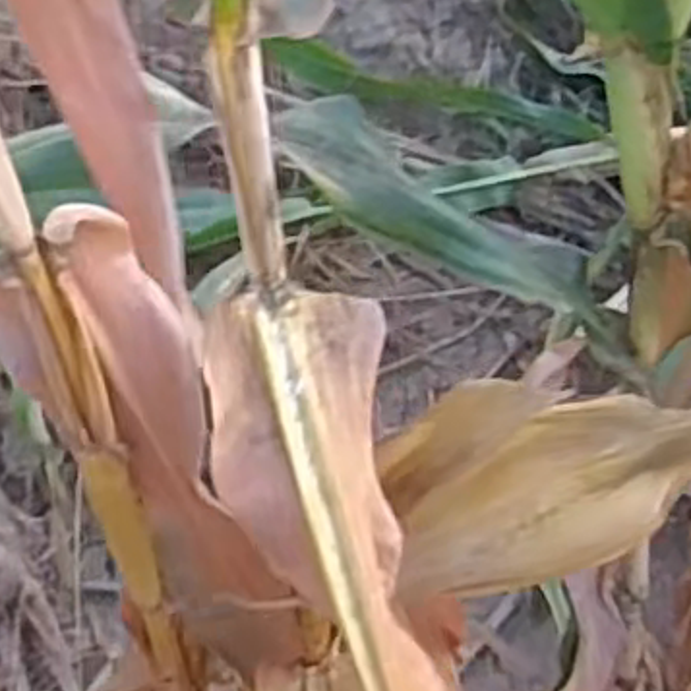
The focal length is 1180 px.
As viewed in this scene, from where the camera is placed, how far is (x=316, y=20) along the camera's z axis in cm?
37.5

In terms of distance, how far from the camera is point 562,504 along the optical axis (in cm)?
48.8

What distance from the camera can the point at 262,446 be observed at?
0.446 m

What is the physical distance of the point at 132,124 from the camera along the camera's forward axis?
21.31 inches

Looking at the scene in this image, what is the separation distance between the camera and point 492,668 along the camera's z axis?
1593mm

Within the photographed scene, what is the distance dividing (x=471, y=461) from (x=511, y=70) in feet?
5.224

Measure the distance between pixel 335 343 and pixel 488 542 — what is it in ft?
0.402

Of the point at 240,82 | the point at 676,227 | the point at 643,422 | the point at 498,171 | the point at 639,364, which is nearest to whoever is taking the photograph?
the point at 240,82

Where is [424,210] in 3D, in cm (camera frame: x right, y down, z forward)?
(5.6, -9.6, 82.7)

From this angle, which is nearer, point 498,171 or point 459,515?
point 459,515

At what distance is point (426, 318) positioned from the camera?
1.868 metres

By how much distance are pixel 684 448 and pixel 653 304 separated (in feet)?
1.298

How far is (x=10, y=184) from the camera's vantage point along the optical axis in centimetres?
43.5

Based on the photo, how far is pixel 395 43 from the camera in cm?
195.7

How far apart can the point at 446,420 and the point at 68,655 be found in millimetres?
1066

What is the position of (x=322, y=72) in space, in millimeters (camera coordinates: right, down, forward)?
(-38, -448, 1914)

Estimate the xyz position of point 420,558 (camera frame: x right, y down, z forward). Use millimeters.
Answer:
(34, 95, 531)

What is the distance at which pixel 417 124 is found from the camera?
1.936 m

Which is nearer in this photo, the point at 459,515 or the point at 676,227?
the point at 459,515

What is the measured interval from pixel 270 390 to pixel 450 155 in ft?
4.938

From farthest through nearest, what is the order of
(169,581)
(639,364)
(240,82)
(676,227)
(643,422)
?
(639,364), (676,227), (169,581), (643,422), (240,82)

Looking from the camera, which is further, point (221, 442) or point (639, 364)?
point (639, 364)

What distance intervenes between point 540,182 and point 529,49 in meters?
0.263
